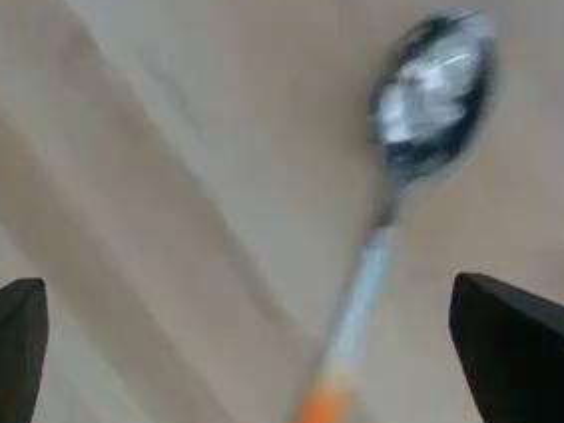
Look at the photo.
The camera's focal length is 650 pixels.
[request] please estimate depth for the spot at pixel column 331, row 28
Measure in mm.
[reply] 209 mm
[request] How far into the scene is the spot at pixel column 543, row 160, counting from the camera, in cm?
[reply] 20.9 cm
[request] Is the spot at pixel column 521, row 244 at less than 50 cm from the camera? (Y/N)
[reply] Y
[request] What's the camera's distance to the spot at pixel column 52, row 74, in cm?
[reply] 22.4 cm
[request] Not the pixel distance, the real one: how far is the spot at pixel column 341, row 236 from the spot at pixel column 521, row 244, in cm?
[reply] 5.6 cm
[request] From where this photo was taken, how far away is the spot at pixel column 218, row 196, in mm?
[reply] 224 mm
